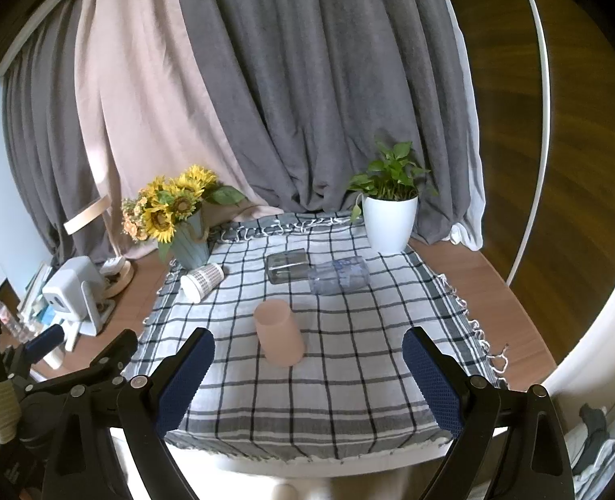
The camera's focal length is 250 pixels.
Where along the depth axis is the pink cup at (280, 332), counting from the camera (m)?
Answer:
0.347 m.
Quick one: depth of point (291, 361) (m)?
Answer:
0.384 m.
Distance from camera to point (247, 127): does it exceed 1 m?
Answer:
No.
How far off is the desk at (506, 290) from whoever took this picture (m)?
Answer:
0.445 m.
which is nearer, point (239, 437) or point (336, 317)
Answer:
Point (239, 437).
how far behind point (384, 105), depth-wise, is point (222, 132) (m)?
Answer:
0.148 m.
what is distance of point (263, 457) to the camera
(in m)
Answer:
0.274 m.
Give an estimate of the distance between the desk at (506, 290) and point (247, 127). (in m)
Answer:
0.765 m.
